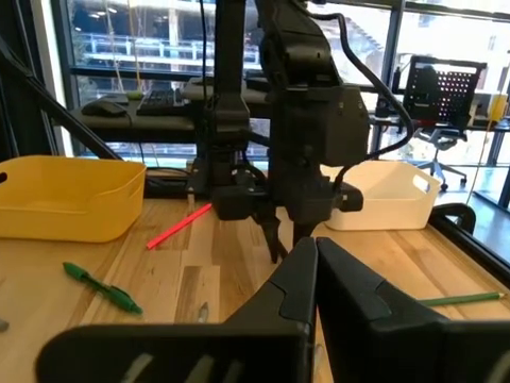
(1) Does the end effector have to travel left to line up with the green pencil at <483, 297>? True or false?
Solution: false
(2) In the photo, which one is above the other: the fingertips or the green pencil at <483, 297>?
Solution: the fingertips
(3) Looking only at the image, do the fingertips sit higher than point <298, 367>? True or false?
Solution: true
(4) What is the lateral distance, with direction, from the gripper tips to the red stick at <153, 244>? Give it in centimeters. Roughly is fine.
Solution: 19 centimeters to the left
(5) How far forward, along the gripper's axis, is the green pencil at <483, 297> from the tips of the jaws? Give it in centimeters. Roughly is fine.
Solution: 24 centimeters
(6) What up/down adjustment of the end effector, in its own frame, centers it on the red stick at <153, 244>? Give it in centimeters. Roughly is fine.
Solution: 17 centimeters down
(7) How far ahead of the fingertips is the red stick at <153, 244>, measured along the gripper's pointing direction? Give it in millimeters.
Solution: 314 millimeters
